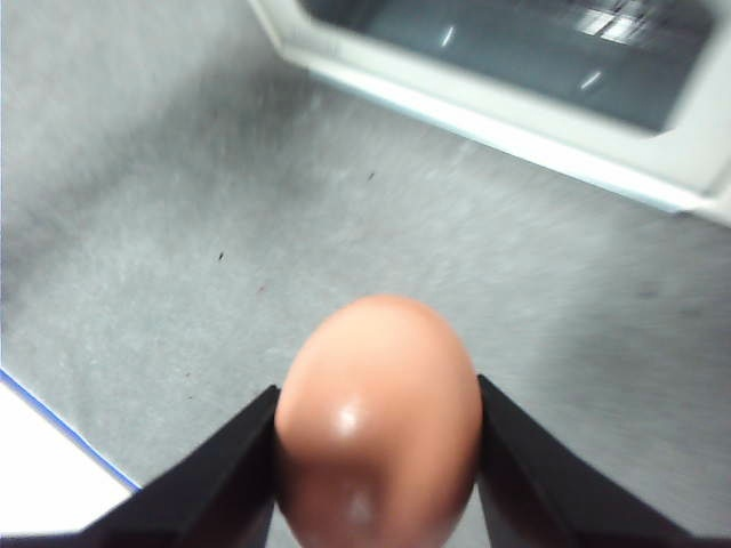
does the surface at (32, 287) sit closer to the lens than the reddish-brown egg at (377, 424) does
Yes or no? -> no
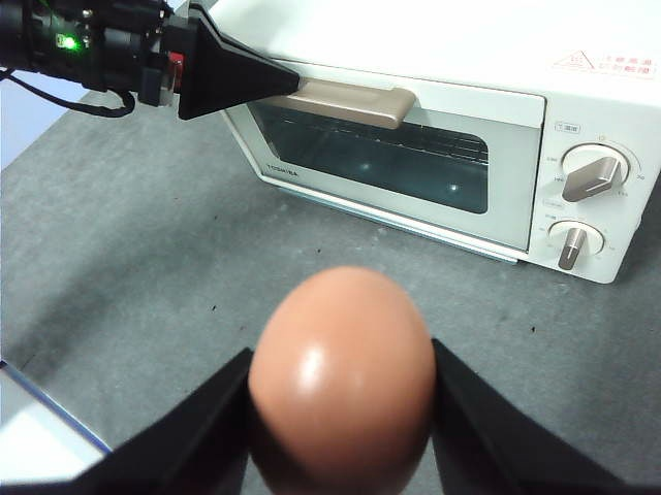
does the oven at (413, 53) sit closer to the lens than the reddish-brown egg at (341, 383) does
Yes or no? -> no
